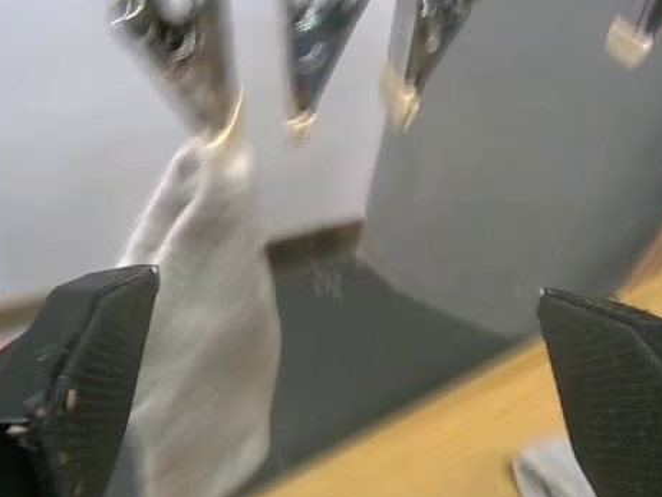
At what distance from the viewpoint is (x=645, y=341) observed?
3.07 inches

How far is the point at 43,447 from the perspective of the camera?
5.9cm

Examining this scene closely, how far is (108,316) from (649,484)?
7.6cm

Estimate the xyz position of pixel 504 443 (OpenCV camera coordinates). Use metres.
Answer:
(0.086, 0.097, 0.280)

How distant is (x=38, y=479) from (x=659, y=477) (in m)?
0.076

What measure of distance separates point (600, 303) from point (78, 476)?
0.266 feet

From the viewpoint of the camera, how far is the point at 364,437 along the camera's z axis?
0.271m

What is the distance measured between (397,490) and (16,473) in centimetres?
22.4

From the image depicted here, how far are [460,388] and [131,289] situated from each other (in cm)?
24.5

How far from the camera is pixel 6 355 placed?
0.219ft

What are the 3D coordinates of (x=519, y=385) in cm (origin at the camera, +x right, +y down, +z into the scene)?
(10.2, 7.5, 30.7)

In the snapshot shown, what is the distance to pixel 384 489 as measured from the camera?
25.5cm

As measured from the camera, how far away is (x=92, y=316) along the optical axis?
0.073 m

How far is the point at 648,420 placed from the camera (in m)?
0.075

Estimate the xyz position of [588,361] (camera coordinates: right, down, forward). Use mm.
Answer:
(41, 18, 90)

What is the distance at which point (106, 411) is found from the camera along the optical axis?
0.076 metres

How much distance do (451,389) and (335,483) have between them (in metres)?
0.084

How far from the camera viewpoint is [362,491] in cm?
25.3
